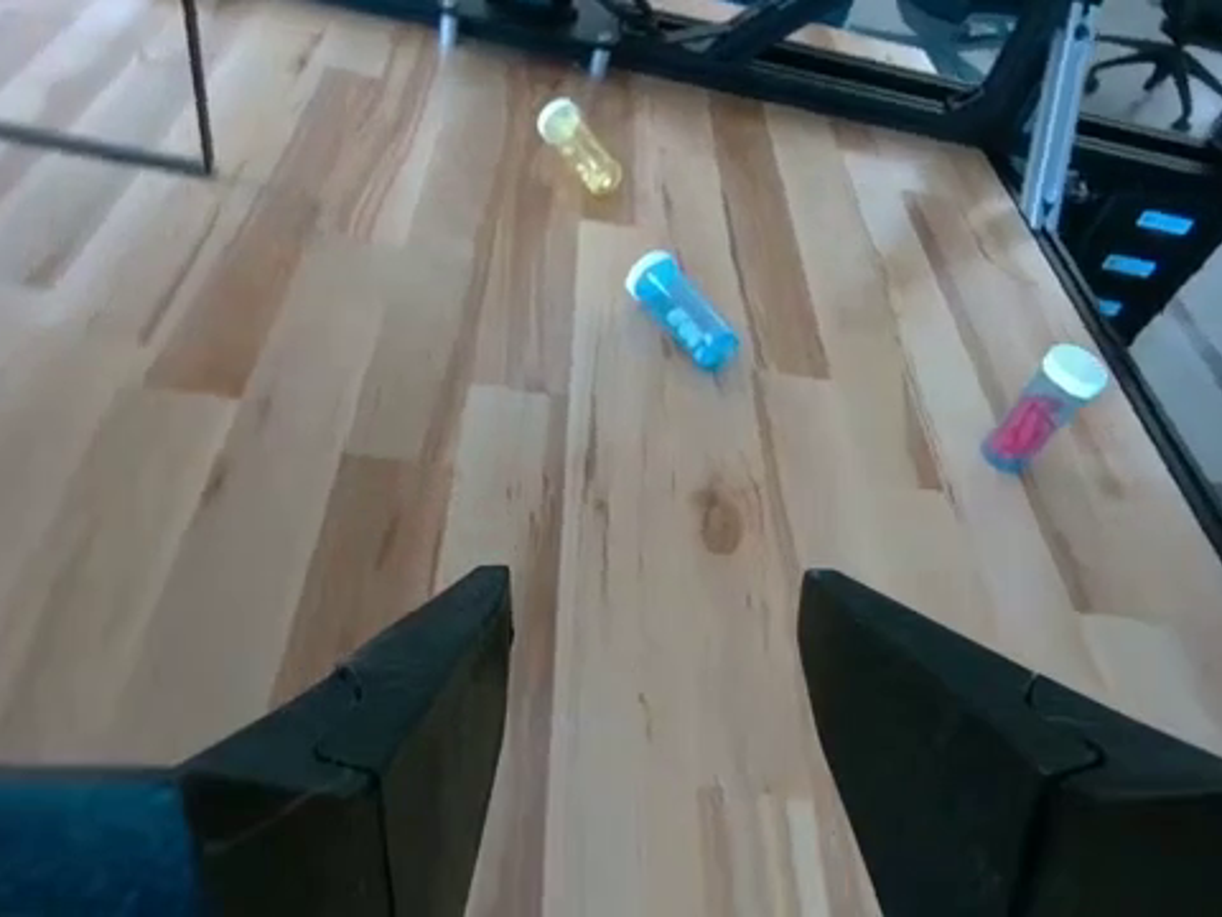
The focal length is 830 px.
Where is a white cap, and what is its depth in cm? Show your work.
Position in the image: (1075, 368)
Endpoints: (1052, 347), (1099, 394)
Apparent size = sqrt((1099 - 1052)^2 + (394 - 347)^2) = 66 px
Physical size: about 2.8 cm
Depth = focal length * physical size / apparent size = 830 * 2.8 / 66 = 35.2 cm
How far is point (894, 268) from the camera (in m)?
0.498
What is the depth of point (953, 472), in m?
0.390
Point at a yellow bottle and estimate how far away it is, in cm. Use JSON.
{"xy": [566, 131], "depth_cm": 49.0}
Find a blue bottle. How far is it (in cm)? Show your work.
Position in the image: (660, 289)
Endpoints: (641, 261), (723, 365)
Apparent size = sqrt((723 - 641)^2 + (365 - 261)^2) = 132 px
Physical size: about 6.6 cm
Depth = focal length * physical size / apparent size = 830 * 6.6 / 132 = 41.5 cm
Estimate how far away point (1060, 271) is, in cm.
54.3
